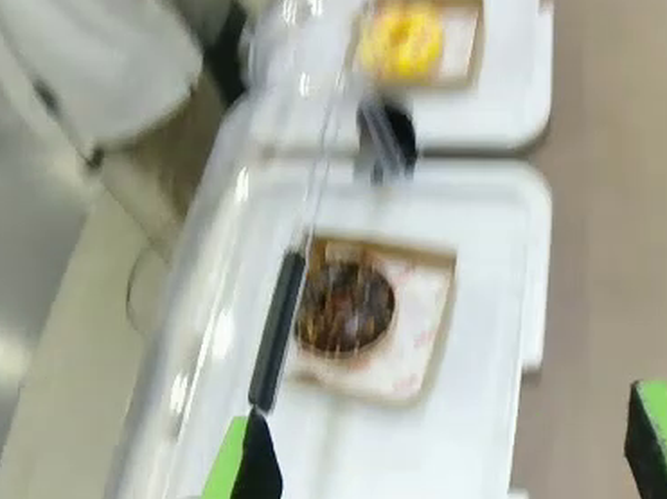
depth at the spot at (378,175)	0.586 meters
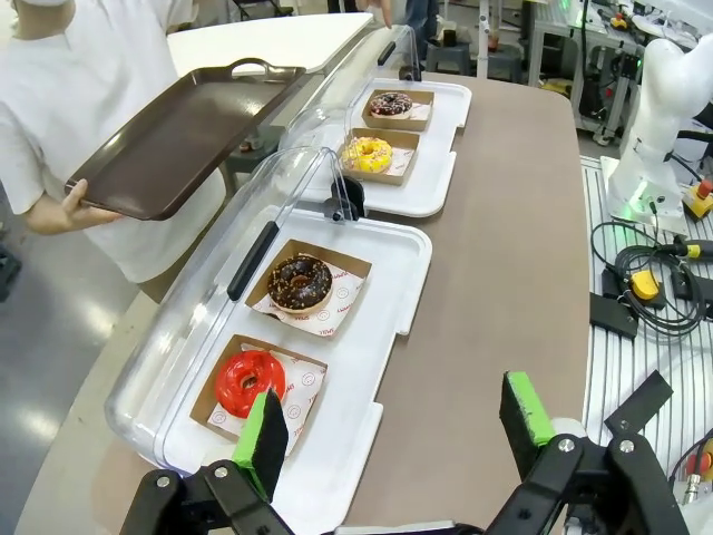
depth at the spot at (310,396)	0.487 meters
